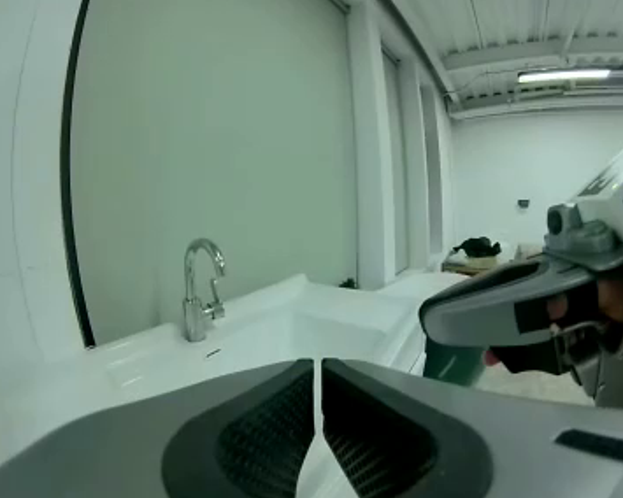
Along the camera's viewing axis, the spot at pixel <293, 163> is 118.1 centimeters out.
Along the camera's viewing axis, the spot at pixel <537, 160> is 318.7 centimeters out.
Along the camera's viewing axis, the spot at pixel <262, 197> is 104.1 centimeters out.
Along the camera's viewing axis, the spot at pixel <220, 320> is 71.8 centimeters out.
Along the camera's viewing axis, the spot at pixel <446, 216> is 320.3 centimeters out.
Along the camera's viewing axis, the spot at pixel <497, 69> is 245.0 centimeters out.
